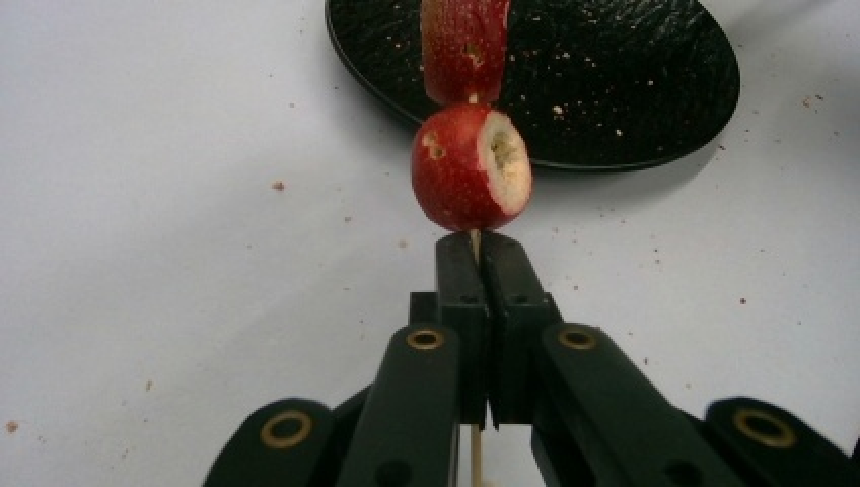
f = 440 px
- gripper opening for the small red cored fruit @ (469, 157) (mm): 24
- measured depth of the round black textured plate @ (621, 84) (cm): 22.1
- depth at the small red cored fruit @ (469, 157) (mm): 81
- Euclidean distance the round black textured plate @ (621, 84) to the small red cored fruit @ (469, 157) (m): 0.179
